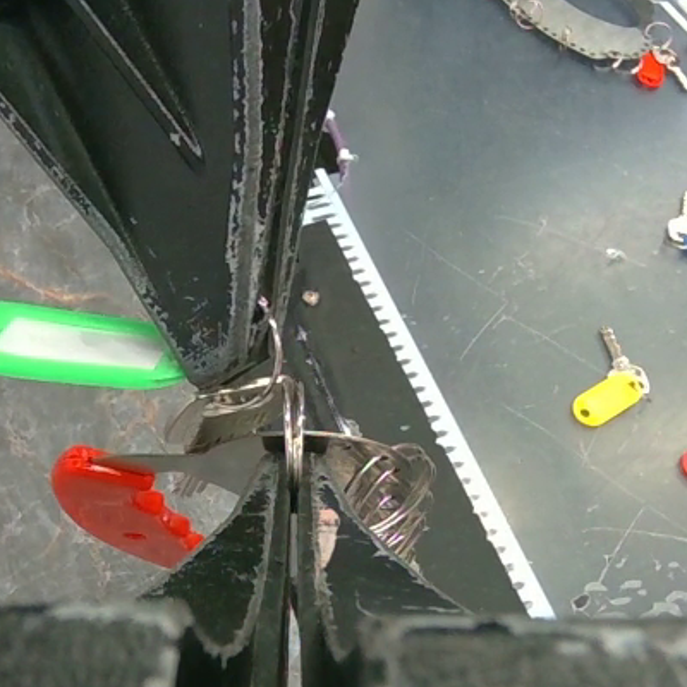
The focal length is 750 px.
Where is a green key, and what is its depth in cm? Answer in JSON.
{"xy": [81, 349], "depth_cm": 13.3}
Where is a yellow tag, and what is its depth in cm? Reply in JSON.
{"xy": [617, 392], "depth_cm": 46.2}
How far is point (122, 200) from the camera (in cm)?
12.4
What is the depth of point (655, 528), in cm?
42.5
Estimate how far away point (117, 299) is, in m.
0.492
